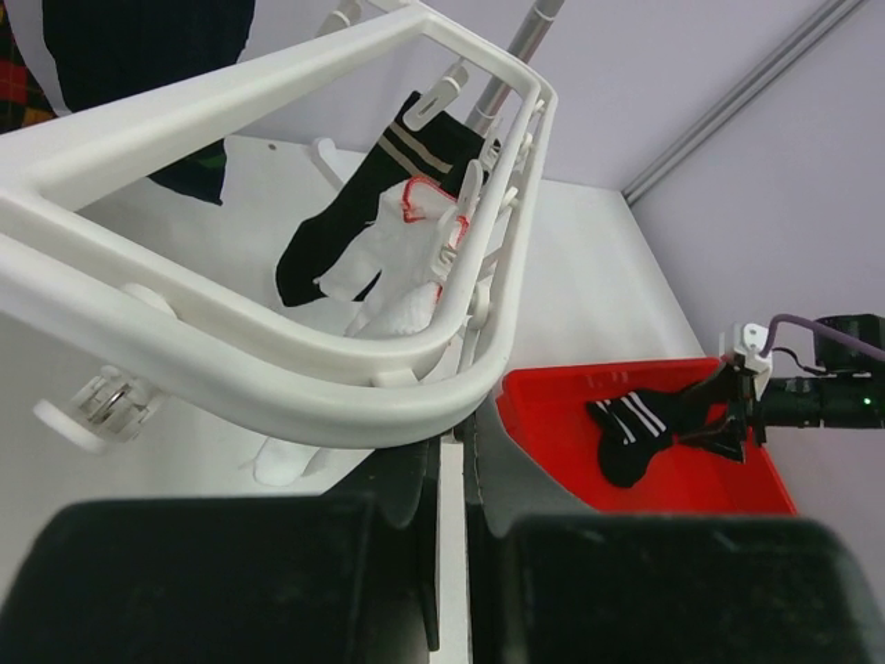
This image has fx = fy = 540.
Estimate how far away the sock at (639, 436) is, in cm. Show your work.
Physical size ≈ 13.9 cm
Opposite edges: (599, 447), (704, 419)
Size in pixels = √((704 - 599)² + (447 - 419)²) = 109 px
Depth = focal length · physical size / size in pixels = 540 · 13.9 / 109 = 68.9 cm
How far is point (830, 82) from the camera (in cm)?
82.3
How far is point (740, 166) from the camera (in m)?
0.933
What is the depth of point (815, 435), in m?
0.812
